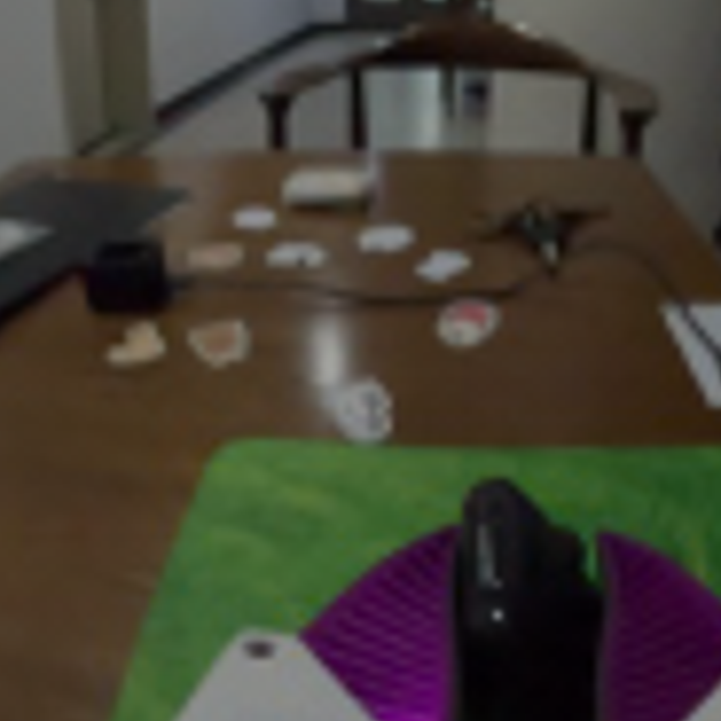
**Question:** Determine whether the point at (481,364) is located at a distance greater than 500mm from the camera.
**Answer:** No.

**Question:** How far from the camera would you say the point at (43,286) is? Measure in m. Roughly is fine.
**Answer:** 0.44m.

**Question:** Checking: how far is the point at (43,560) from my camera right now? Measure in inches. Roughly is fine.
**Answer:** 10in.

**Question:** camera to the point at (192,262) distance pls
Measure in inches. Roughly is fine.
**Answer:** 19in.

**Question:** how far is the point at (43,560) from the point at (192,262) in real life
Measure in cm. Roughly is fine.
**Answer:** 27cm.

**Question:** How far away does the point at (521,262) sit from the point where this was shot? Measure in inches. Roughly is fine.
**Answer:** 17in.

